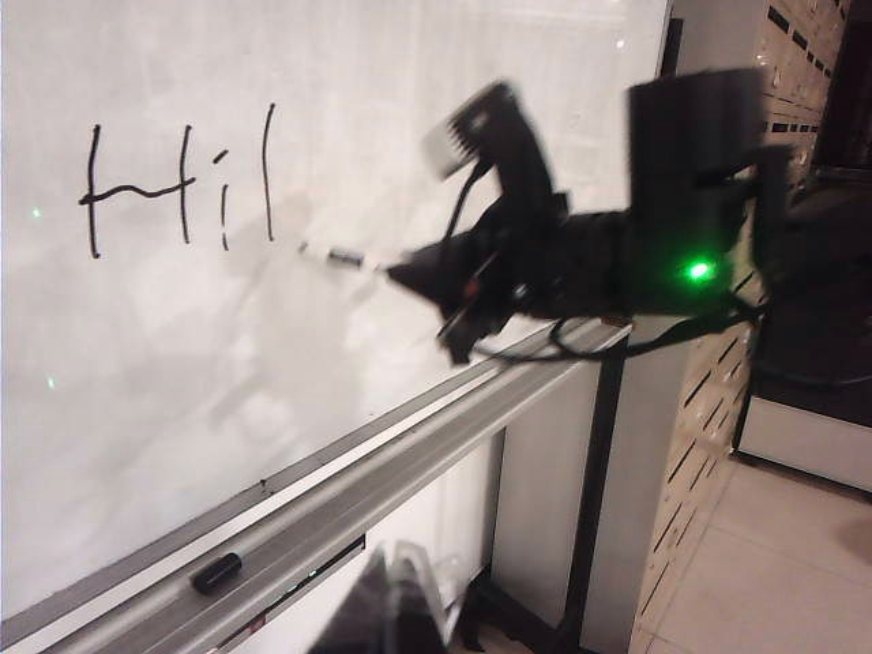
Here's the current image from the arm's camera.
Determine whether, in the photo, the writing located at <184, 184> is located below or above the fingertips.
above
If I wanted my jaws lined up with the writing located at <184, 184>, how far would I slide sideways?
15.2 cm left
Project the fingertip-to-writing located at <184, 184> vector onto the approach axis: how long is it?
30.3 cm
